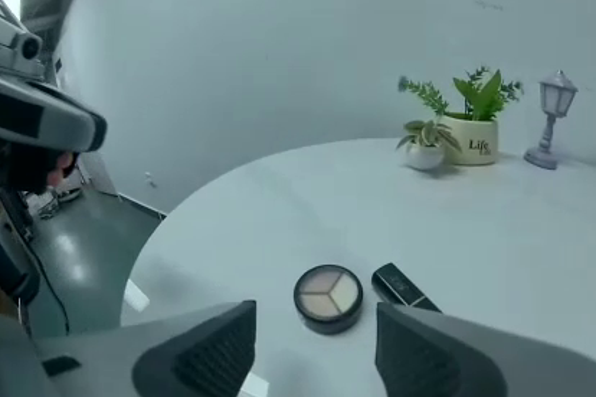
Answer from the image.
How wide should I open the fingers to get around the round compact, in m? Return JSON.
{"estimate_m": 0.047}
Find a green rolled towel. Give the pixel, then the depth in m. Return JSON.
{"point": null, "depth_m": null}
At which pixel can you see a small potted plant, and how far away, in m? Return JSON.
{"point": [472, 127], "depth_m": 0.313}
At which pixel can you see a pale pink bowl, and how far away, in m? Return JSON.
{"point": null, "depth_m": null}
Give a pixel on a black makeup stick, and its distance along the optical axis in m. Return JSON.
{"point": [403, 292], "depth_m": 0.135}
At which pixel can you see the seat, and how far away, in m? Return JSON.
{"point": null, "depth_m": null}
